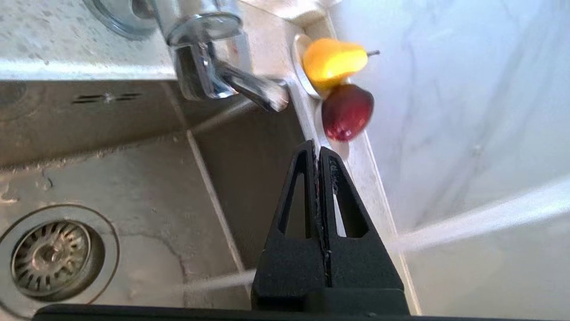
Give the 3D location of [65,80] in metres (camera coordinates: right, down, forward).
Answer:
(-0.137, -0.052, 0.179)

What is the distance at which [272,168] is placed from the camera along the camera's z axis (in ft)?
1.592

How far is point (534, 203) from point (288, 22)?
0.489m

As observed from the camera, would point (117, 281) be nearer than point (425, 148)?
Yes

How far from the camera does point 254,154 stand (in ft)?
1.620

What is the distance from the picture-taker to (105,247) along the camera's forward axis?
0.363 metres

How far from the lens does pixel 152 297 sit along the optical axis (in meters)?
0.395

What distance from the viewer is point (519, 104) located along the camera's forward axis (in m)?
0.435

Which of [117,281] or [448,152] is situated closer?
[117,281]

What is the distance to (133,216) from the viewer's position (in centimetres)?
40.3

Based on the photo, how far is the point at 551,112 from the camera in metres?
0.420

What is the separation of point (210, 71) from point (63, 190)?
26.7 cm

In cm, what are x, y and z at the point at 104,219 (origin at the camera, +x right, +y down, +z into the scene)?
(-23.2, 6.9, 37.0)

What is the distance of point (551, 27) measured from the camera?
1.324 feet

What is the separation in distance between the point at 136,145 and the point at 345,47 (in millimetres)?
350

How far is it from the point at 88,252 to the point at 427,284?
1.818ft

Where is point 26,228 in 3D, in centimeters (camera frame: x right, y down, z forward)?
(-27.1, 6.6, 30.0)

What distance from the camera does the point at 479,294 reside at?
517 millimetres

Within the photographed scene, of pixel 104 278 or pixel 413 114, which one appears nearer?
pixel 104 278

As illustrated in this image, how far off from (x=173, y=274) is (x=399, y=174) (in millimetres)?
412

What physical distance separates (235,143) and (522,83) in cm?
45.1
